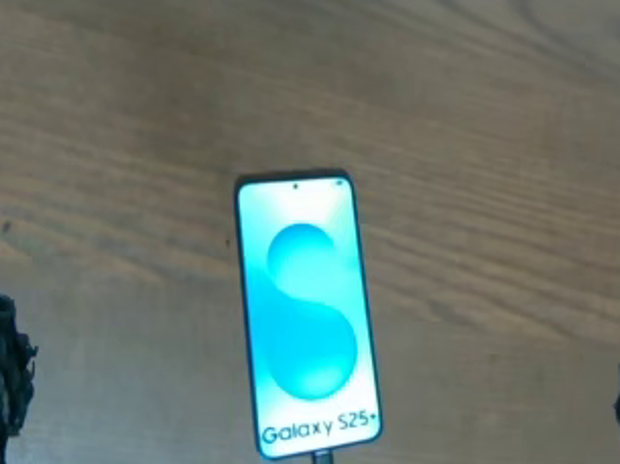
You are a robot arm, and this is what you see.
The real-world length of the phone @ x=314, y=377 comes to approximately 160 millimetres.
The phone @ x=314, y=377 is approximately 73 millimetres in width.
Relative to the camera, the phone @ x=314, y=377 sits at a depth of 383 millimetres.
